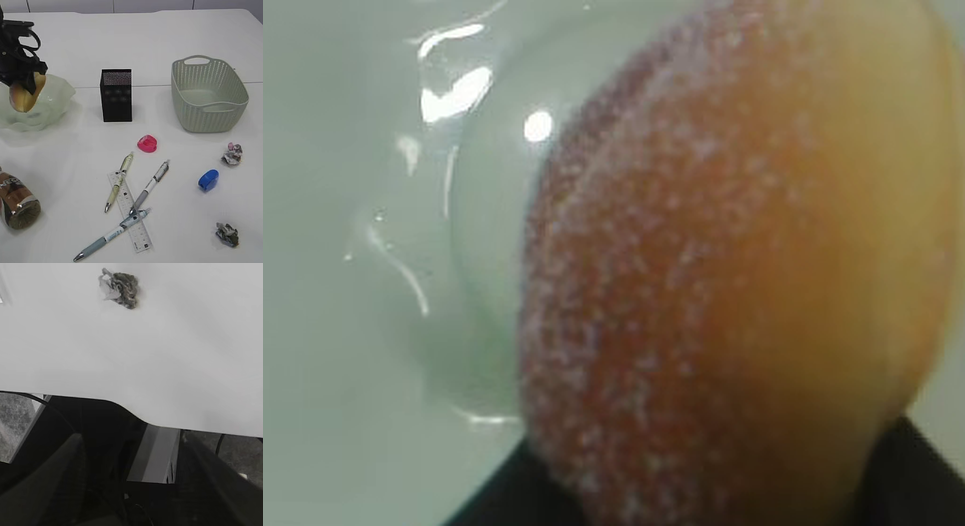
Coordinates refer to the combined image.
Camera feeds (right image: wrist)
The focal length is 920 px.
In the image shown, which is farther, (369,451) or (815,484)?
(369,451)

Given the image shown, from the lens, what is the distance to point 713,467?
0.291ft

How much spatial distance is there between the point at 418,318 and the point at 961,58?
12.6cm

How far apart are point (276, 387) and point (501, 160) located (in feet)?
0.20

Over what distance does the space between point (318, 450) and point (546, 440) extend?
4.17 inches

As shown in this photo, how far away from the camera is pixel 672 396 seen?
0.09 m

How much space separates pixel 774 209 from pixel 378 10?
0.407ft

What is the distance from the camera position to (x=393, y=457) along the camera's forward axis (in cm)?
19.7

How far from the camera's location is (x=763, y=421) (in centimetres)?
8.8

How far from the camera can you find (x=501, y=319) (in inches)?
8.16

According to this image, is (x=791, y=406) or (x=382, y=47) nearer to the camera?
(x=791, y=406)

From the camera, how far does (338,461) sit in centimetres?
19.0

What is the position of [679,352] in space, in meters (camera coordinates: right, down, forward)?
(0.006, 0.008, 0.088)

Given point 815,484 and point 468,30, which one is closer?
point 815,484

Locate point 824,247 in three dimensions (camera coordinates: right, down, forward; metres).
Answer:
(0.021, -0.002, 0.090)

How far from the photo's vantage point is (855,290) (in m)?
0.09

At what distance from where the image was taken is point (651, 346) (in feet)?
0.29
